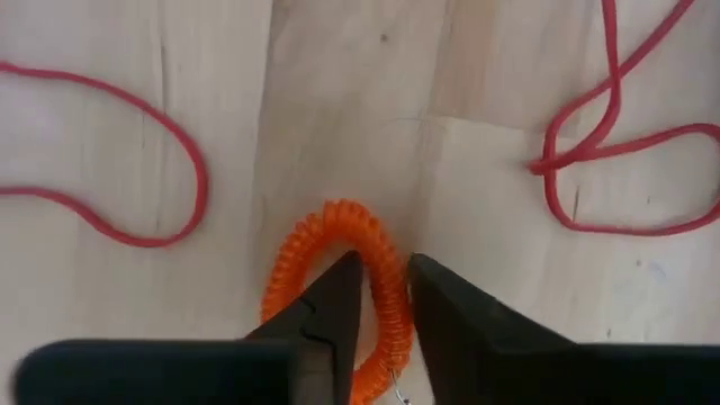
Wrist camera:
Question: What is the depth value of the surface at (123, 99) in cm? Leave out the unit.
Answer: 9.3

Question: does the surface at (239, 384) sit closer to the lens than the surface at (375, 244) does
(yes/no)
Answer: Yes

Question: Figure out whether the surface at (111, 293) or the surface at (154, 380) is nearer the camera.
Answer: surface at (154, 380)

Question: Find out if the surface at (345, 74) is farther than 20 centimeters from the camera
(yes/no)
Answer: No

